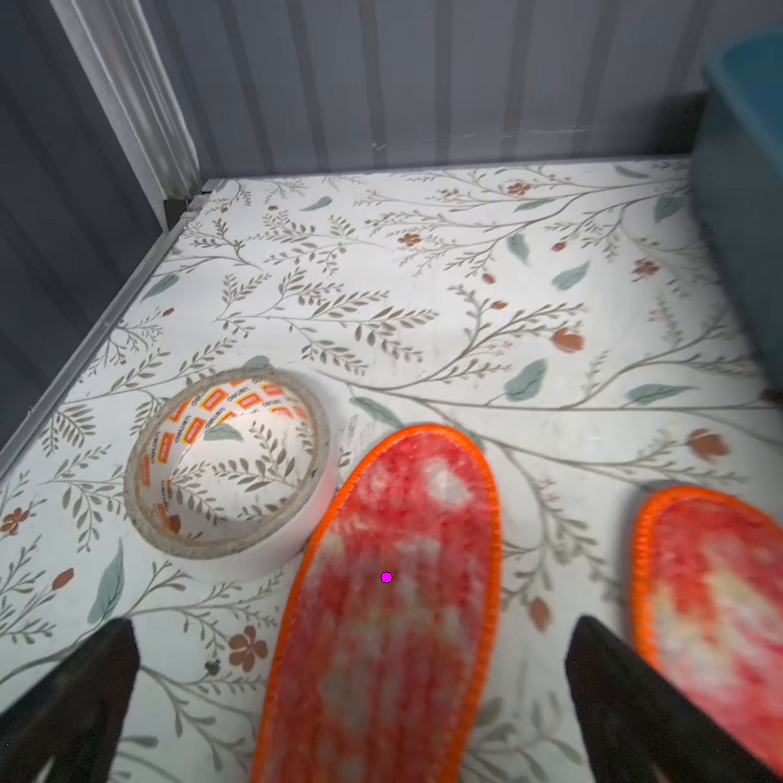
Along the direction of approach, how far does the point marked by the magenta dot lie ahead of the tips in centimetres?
6 centimeters
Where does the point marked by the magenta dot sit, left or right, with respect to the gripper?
right
